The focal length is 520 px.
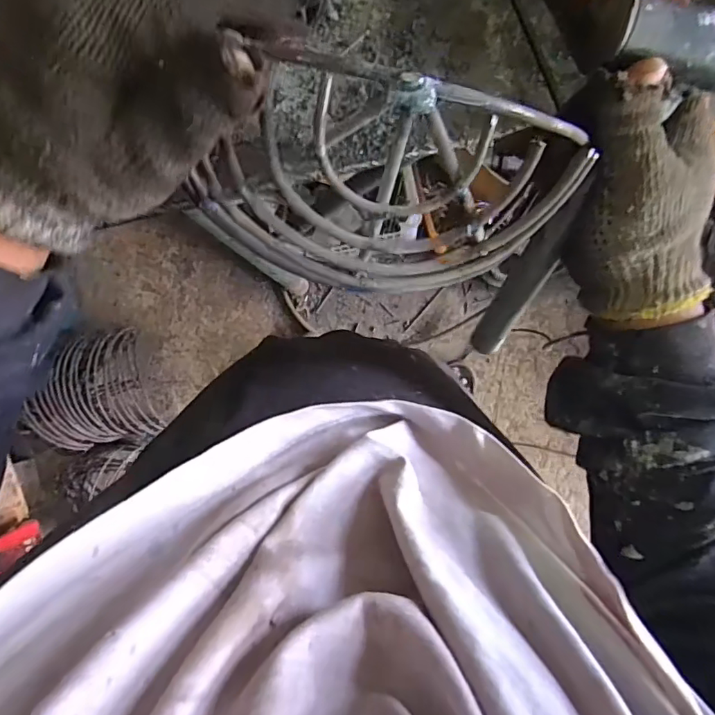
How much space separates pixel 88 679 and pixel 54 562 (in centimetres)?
4.6

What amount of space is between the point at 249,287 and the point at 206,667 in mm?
1213

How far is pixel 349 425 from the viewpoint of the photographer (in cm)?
26.8

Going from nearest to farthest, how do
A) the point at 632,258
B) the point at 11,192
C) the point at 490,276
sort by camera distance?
the point at 11,192 → the point at 632,258 → the point at 490,276

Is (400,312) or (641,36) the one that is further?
(400,312)

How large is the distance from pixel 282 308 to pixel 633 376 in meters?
1.098

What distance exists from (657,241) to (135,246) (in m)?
1.317

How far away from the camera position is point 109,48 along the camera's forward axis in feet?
0.585

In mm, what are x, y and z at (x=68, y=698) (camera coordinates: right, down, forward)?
(-68, 81, 131)

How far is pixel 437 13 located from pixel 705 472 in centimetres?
38.3

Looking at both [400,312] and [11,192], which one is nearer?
[11,192]

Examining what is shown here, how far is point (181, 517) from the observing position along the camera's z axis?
0.212 metres

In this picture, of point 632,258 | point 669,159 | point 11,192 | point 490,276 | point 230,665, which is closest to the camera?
point 230,665

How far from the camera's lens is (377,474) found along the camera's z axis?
9.76 inches

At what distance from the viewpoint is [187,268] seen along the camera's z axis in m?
1.333

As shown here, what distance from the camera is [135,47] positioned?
180 mm

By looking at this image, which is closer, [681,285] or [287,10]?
[287,10]

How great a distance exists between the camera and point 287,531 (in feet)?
0.698

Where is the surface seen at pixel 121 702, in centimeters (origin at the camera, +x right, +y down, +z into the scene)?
(-6.1, 9.0, 14.3)

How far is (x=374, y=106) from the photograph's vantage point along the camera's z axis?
40.4 centimetres

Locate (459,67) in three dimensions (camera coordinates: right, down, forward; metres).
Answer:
(0.082, -0.231, 0.401)

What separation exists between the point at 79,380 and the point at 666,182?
125.2cm

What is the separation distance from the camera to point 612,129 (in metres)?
0.223
